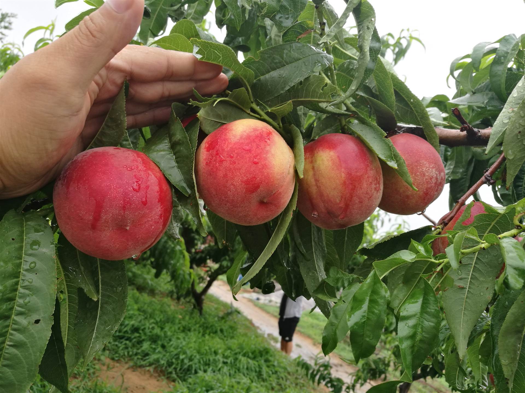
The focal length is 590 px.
Q1. Need depth of pixel (58, 146) from the camera. (Unit: centimetres) A rough figure will do. Answer in JSON.
A1. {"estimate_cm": 40}

Q2. i need the depth for the green leaf seen at (69, 295)
(Unit: centimetres) A rough figure will do. Answer in JSON.
A2. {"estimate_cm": 41}

Q3. How far away does the peach on branch seen at (111, 202) sit from the point where this was shot (centimetres)? A rough figure will do. Answer in JSON.
A3. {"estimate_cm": 37}

Q4. Range to the brown woody branch seen at (452, 136) (centimetres)? A rough figure will do. Answer in JSON.
A4. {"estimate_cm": 51}

Q5. farther from camera: pixel (414, 161) than pixel (113, 194)? Answer in JSON.
A5. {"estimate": true}

